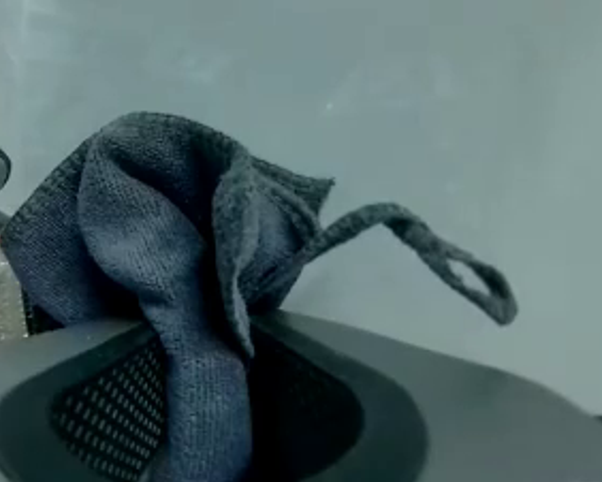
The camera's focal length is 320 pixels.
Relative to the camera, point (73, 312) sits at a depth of 3.8 inches.
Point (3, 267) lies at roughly 28.5 inches from the camera.
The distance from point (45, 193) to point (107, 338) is 2.0 inches.
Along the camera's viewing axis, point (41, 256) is 3.4 inches out.
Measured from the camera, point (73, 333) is 3.0 inches away.
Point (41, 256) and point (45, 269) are 0.2 inches apart.
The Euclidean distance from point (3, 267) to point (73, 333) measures 40.8 inches.
